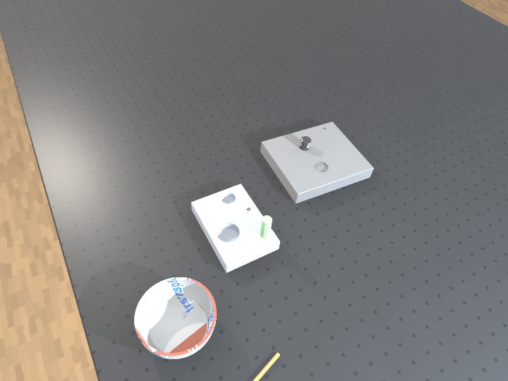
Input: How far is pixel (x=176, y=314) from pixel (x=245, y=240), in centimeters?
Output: 10.7
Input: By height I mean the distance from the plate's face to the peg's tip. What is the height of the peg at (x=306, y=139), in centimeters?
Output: 1.4
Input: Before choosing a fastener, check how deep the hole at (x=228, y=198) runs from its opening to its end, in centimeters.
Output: 0.8
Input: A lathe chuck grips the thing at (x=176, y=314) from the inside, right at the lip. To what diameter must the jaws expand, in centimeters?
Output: 7.0
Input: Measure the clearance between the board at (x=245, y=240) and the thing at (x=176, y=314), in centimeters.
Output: 3.9
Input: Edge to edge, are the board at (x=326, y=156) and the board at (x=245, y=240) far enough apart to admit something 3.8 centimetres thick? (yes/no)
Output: Yes
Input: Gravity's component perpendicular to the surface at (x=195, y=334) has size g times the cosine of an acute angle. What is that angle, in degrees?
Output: 0
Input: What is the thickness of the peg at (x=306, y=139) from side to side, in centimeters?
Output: 1.4
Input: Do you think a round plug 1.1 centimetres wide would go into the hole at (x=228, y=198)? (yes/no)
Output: Yes
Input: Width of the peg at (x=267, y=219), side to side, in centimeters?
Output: 1.1
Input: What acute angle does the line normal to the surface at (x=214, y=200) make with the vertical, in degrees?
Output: 0
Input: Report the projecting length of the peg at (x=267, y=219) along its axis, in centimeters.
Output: 2.9
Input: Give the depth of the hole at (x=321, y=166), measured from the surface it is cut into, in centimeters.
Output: 0.3
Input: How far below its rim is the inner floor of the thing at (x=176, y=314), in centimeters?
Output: 2.7
